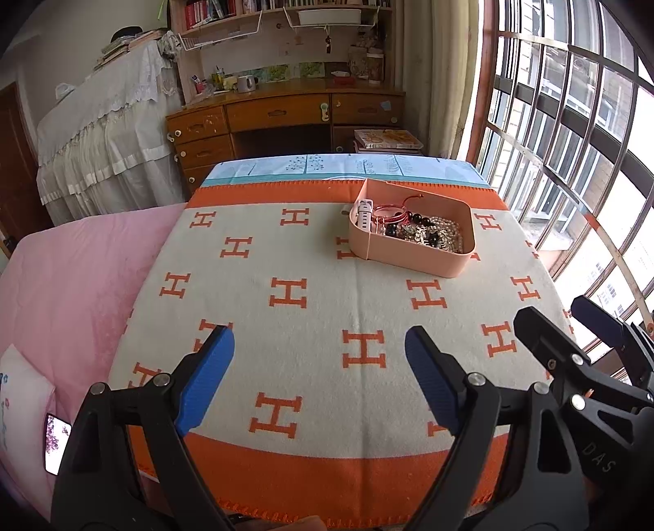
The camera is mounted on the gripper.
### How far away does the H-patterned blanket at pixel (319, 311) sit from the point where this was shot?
approx. 28.6 centimetres

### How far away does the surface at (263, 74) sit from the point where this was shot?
approx. 128.3 centimetres

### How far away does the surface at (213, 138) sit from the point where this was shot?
approx. 109.2 centimetres

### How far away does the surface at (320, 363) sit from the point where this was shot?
approx. 24.3 centimetres

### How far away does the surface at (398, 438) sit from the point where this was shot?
approx. 18.3 centimetres

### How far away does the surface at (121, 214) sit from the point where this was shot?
approx. 70.1 centimetres

